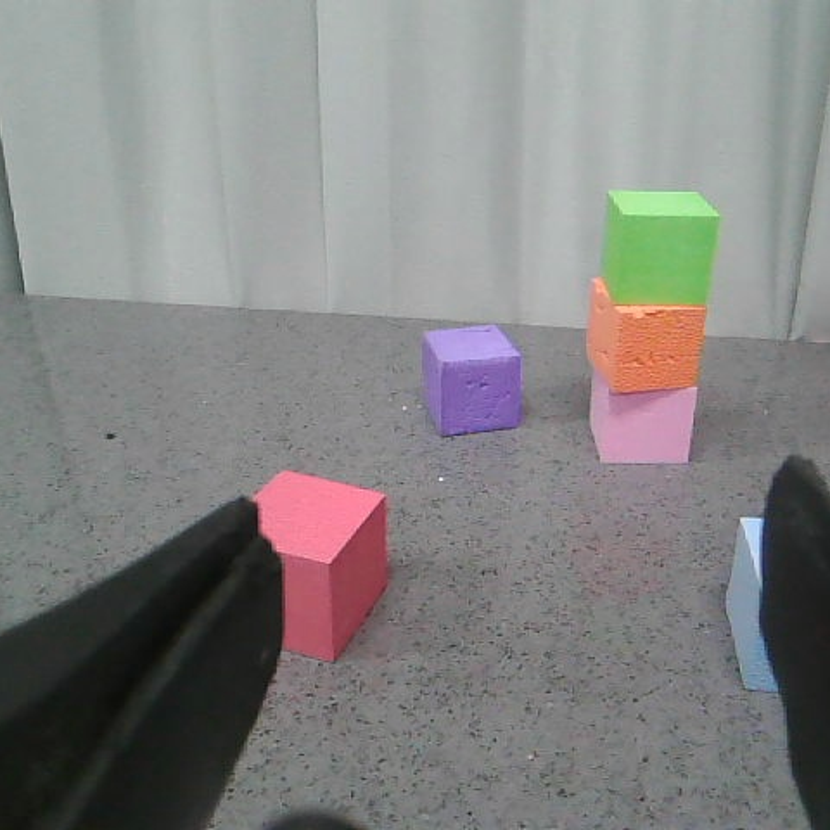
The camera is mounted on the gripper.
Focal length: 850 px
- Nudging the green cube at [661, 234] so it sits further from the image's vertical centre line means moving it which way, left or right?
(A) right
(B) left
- (A)
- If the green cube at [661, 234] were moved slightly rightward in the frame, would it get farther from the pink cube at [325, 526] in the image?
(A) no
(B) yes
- (B)
